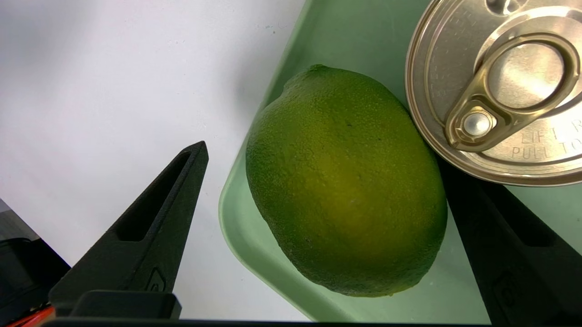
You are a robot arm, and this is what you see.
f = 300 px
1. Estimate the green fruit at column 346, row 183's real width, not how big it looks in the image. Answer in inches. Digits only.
2.0
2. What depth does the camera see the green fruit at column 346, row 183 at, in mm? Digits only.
75
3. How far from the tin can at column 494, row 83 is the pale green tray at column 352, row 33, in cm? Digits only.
6.3
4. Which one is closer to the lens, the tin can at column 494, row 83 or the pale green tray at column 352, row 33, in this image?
tin can
